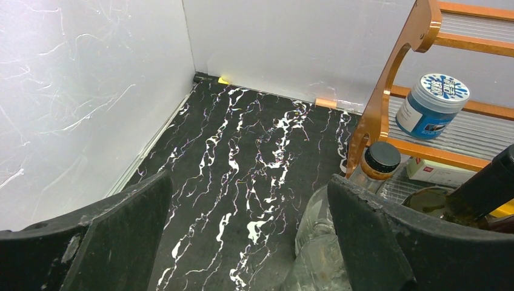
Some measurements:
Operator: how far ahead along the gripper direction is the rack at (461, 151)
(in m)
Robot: 0.143 metres
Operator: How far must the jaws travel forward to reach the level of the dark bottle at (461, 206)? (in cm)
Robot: 2.2 centimetres
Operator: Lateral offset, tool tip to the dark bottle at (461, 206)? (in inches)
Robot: right 7.2 inches
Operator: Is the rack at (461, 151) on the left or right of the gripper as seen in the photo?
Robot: right
